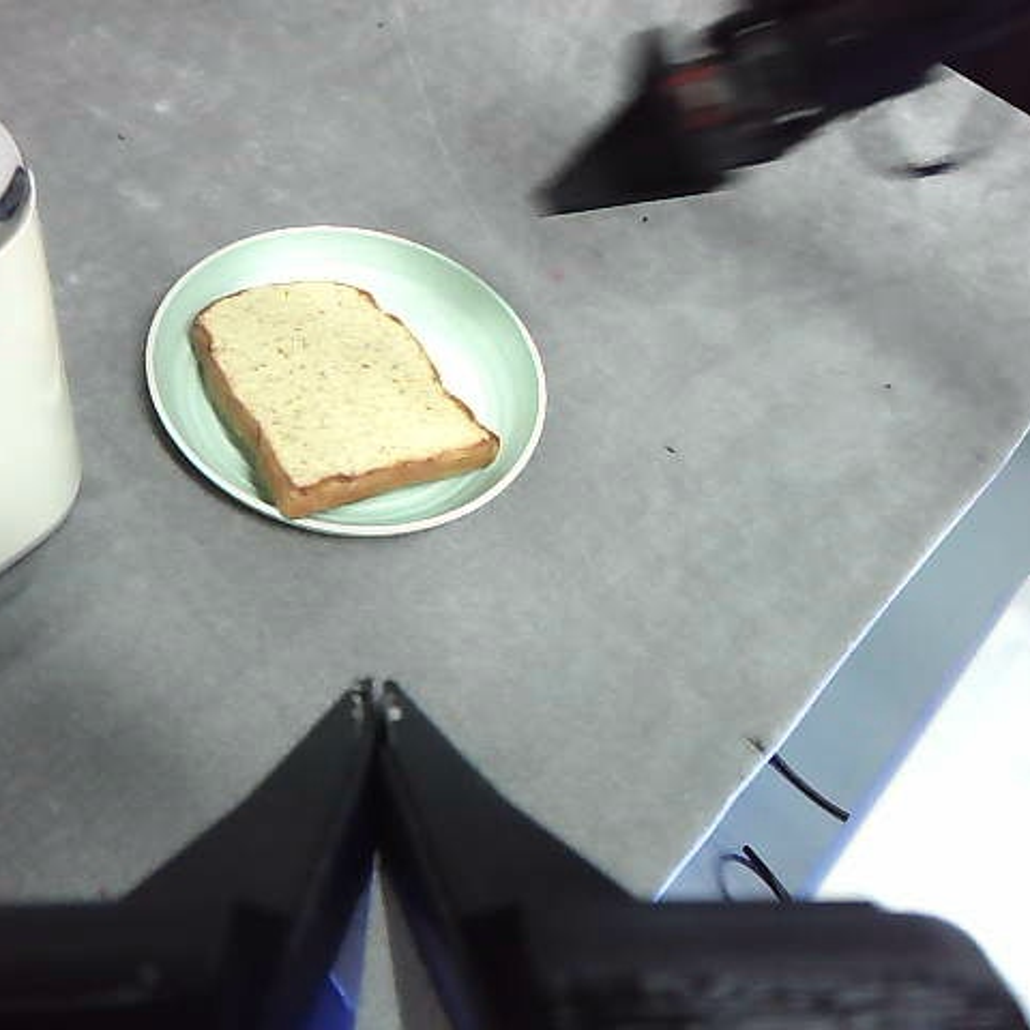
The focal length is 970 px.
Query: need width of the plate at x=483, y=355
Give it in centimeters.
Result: It's about 20.0 cm across.
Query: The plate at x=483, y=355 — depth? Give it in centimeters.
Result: 52.8 cm or so.
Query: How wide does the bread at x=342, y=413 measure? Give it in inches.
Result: Roughly 4.3 in.
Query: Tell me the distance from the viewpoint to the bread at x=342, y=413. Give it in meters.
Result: The depth is 0.475 m.
